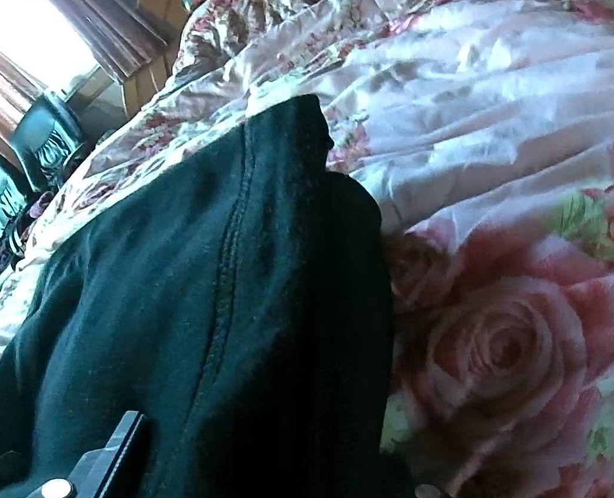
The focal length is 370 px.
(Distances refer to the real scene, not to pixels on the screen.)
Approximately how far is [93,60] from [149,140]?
1650 mm

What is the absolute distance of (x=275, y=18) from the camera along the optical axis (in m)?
1.12

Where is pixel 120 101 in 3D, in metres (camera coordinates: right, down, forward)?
(-1.033, -0.931, 1.840)

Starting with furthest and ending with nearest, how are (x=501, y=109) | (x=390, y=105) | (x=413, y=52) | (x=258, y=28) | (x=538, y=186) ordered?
(x=258, y=28), (x=413, y=52), (x=390, y=105), (x=501, y=109), (x=538, y=186)

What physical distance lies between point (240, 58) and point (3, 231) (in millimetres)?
2567

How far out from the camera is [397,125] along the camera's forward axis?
0.25m

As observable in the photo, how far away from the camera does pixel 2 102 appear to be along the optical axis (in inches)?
66.11

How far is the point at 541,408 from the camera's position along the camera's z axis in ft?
0.29

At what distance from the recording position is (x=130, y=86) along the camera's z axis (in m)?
1.73

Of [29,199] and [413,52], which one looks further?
[29,199]

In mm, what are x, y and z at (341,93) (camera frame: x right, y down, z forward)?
(39, -158, 345)

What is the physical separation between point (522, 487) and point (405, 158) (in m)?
0.19

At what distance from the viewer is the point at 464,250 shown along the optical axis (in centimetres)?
14.2

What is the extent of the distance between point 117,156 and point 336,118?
1.791 ft

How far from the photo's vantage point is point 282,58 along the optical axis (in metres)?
0.60

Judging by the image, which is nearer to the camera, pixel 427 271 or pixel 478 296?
pixel 478 296

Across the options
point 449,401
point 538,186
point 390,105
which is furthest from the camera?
point 390,105

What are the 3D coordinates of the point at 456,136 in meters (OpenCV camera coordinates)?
(0.095, -0.073, 0.209)

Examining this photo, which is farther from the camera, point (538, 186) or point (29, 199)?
point (29, 199)

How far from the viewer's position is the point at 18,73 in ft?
5.22

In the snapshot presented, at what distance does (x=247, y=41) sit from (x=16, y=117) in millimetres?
1826

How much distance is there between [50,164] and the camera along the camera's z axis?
1.90 m

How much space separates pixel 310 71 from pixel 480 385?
1.509 ft
